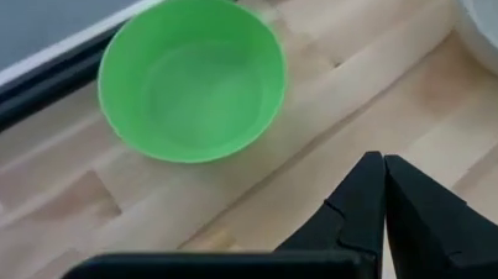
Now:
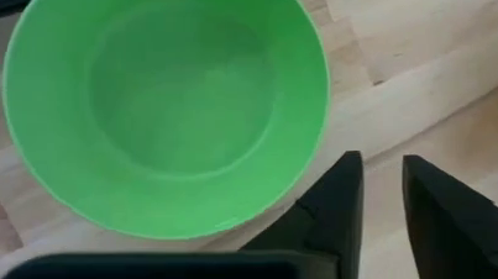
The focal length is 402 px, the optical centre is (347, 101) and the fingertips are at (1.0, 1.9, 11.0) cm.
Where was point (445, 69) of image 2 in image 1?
[387, 43]
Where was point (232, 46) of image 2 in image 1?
[230, 64]
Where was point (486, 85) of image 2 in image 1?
[425, 48]
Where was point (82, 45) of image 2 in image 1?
[139, 80]
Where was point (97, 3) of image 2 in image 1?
[142, 51]
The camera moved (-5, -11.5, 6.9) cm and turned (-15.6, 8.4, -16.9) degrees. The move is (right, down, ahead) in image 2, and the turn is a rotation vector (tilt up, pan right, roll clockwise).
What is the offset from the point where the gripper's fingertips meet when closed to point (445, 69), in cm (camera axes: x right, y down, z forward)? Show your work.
In image 1: (387, 43)
Lens distortion: small
Corrected for the turn = (387, 43) rotated by (15.6, -8.4, 16.9) degrees = (362, -67)
Shift in y = -67 - 69 = -136 px
Pixels from centre = -67 - 101 = -168 px
Depth = (focal length * move down - pixels from centre * move ahead) / shift = (402 * (-11.5) - (-168) * 6.9) / (-136) = (-4623 - (-1159.2)) / (-136) = -3463.8 / (-136) = 25.5 cm
Right of the camera = (x - centre x) * depth / focal length = (445 - 347) * 25.5 / 402 = 6.2 cm
Down from the camera = (y - centre y) * depth / focal length = (69 - 101) * 25.5 / 402 = -2.0 cm
From the fingertips = (right, down, depth) - fingertips = (6.2, -2.0, 25.5) - (1.0, 1.9, 11.0) = (5.2, -3.9, 14.5) cm
If I closed now, would that point be between the fingertips? no
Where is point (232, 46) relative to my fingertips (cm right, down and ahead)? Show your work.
In image 1: (230, 64)
Lens distortion: small
Corrected for the turn = (230, 64) rotated by (15.6, -8.4, 16.9) degrees = (187, -104)
Shift in y = -104 - 46 = -150 px
Pixels from centre = -104 - 101 = -205 px
Depth = (focal length * move down - pixels from centre * move ahead) / shift = (402 * (-11.5) - (-205) * 6.9) / (-150) = (-4623 - (-1414.5)) / (-150) = -3208.5 / (-150) = 21.4 cm
Right of the camera = (x - centre x) * depth / focal length = (232 - 347) * 21.4 / 402 = -6.1 cm
Down from the camera = (y - centre y) * depth / focal length = (46 - 101) * 21.4 / 402 = -2.9 cm
From the fingertips = (right, down, depth) - fingertips = (-6.1, -2.9, 21.4) - (1.0, 1.9, 11.0) = (-7.1, -4.8, 10.4) cm
If I closed now, would that point be between the fingertips? no
